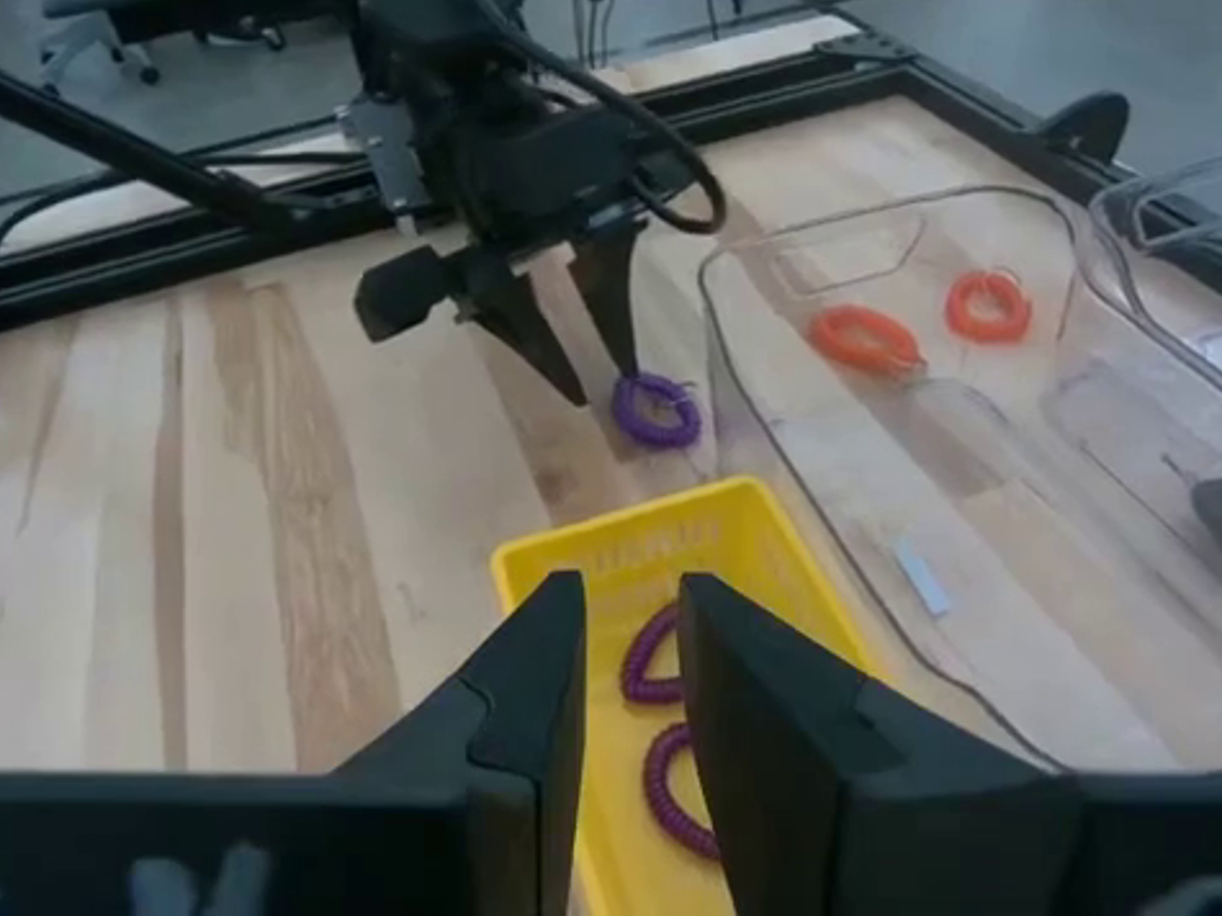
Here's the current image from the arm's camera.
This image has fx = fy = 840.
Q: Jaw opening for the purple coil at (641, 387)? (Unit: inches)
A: Something like 1.8 in.
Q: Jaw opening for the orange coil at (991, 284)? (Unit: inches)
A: Something like 1.8 in.
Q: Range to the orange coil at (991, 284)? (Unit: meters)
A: 0.486 m from the camera.
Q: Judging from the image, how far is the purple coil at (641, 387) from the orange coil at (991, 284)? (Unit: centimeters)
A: The distance is about 21.9 cm.
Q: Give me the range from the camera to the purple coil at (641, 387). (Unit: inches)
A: The camera is 18.0 in from the purple coil at (641, 387).
